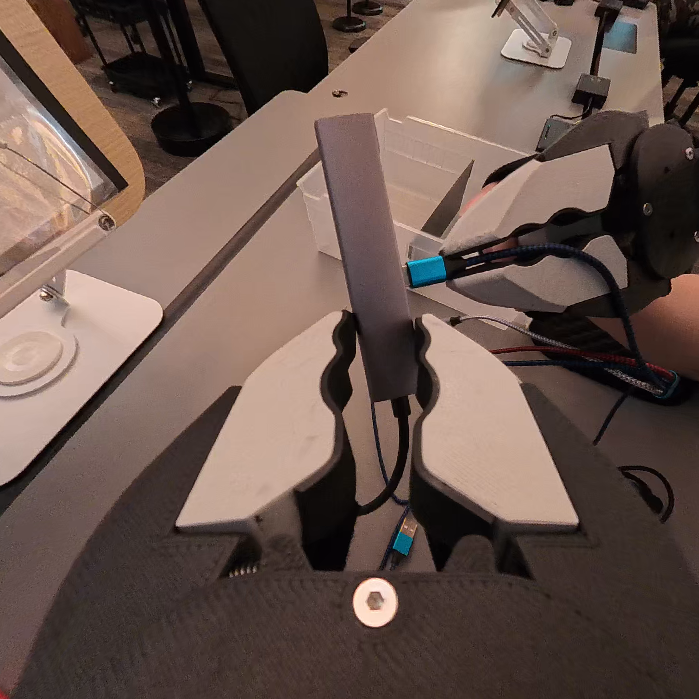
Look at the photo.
Of the two, the spot at pixel (440, 42) and the spot at pixel (3, 597), the farther is the spot at pixel (440, 42).
Measured from the camera, the closer of the spot at pixel (687, 73) and the spot at pixel (84, 409) is the spot at pixel (84, 409).
The 3D distance between the spot at pixel (3, 597) and the spot at pixel (84, 409) comes to 15 cm.
The 3D distance between the spot at pixel (440, 42) and the spot at pixel (106, 327) comes to 110 cm.
